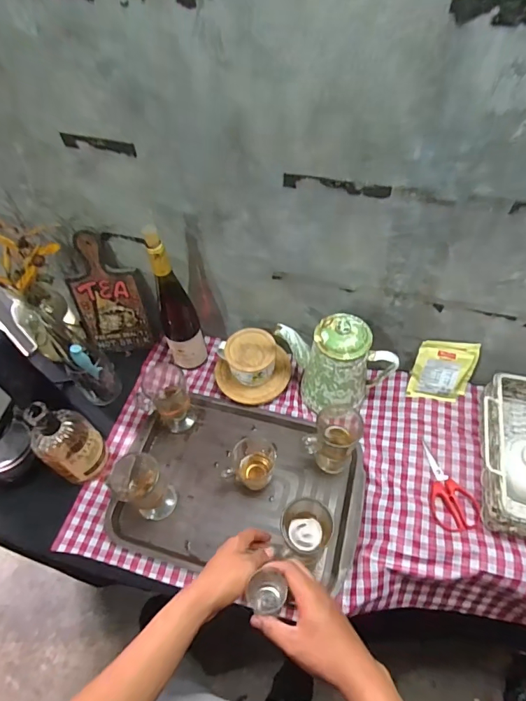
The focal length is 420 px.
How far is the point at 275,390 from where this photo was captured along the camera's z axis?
822 millimetres

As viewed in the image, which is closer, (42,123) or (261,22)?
(261,22)

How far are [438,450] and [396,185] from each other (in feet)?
1.51

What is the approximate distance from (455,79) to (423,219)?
172 millimetres

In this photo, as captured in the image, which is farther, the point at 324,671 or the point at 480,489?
the point at 480,489

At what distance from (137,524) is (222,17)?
74.3cm

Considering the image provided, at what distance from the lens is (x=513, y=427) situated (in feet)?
2.47

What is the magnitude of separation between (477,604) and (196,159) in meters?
0.81

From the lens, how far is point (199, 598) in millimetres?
460

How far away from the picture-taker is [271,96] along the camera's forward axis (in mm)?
486

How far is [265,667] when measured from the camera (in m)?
1.14

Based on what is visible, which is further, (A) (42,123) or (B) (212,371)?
(B) (212,371)

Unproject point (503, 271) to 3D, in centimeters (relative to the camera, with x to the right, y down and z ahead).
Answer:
(34.7, -11.4, 59.9)

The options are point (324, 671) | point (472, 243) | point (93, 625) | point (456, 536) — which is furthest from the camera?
point (93, 625)

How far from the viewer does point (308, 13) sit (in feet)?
1.35

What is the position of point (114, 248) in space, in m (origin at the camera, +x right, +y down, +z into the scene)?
(-0.281, -0.193, 0.783)

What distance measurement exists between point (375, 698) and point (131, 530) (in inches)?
18.53

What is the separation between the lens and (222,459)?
0.79 metres

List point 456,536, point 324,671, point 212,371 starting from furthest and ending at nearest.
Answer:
point 212,371 → point 456,536 → point 324,671

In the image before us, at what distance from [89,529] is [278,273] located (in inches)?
21.84

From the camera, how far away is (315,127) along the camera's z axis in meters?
0.51

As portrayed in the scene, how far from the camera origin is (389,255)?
631 mm

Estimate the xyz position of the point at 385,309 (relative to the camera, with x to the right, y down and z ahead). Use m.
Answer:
(0.213, -0.071, 0.720)
